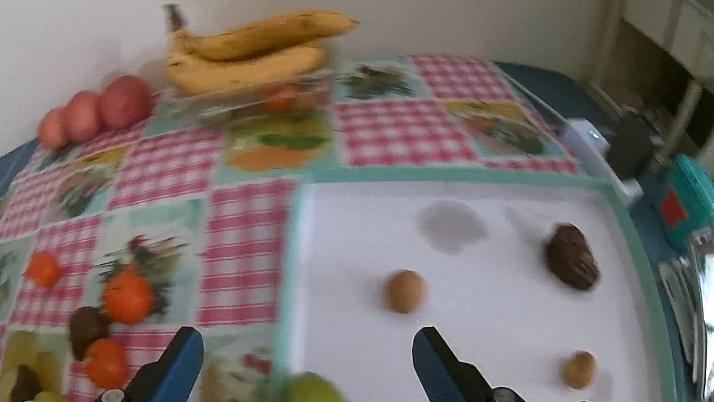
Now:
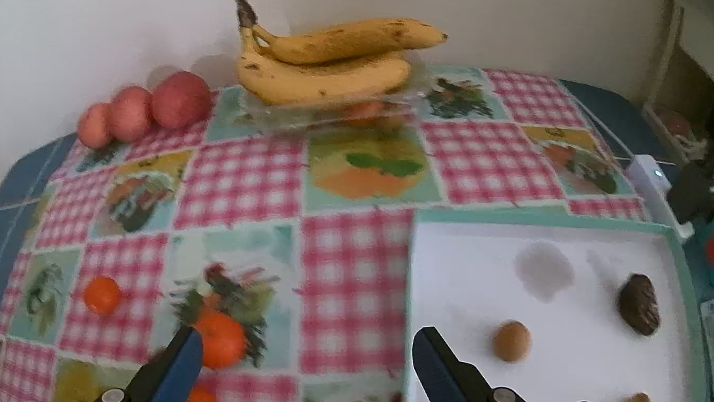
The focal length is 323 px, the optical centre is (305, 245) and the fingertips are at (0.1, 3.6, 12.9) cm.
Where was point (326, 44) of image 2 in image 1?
[244, 39]
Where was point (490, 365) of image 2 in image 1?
[380, 316]
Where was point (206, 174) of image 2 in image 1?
[139, 163]
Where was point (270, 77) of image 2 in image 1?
[192, 71]
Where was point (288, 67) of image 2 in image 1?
[212, 63]
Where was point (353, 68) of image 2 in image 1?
[267, 58]
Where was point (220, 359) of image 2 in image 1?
[126, 312]
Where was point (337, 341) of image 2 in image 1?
[233, 297]
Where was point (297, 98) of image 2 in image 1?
[213, 87]
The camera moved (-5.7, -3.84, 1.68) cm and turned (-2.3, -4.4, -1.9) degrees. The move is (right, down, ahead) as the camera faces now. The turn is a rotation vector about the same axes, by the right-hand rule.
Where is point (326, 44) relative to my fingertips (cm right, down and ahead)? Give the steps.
In image 1: (244, 39)
Lens distortion: too large to triangulate
Depth by eye ≈ 26.4 cm
Right of the camera ≈ 2.0 cm
Down from the camera ≈ -19.1 cm
Offset = (right, down, depth) - fingertips = (2.0, -19.1, 26.4) - (0.1, 3.6, 12.9) = (1.9, -22.7, 13.5) cm
Between the fingers? no
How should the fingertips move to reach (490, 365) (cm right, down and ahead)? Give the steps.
In image 1: (380, 316)
Lens distortion: too large to triangulate
Depth by eye ≈ 17.4 cm
Right of the camera ≈ 12.0 cm
Down from the camera ≈ 7.8 cm
Offset = (right, down, depth) - fingertips = (12.0, 7.8, 17.4) - (0.1, 3.6, 12.9) = (11.9, 4.2, 4.5) cm
Between the fingers? no
